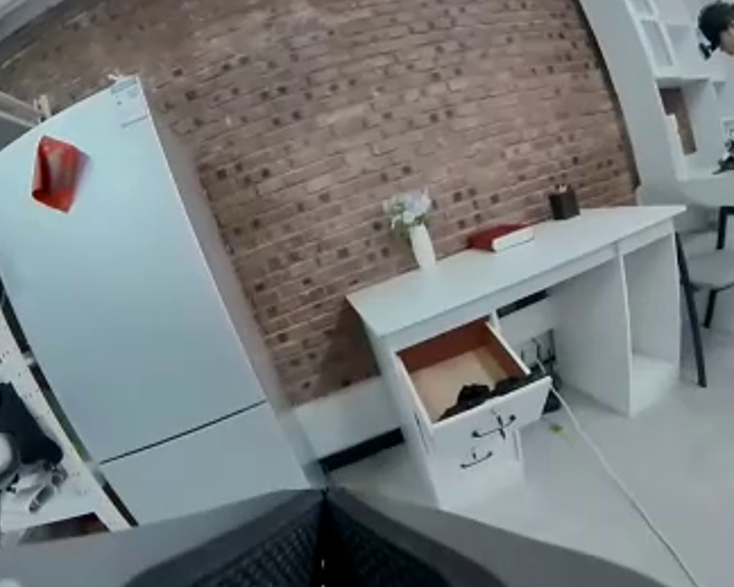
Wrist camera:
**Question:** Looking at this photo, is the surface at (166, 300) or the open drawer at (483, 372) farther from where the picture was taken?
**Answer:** The open drawer at (483, 372)

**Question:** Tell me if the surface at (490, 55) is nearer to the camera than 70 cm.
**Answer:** Nope

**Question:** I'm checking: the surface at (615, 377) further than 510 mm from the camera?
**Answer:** Yep

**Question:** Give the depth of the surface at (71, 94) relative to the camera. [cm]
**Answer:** Approx. 109.2 cm

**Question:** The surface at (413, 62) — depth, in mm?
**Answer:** Approx. 1402 mm

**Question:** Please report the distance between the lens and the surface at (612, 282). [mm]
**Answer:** Approx. 1111 mm

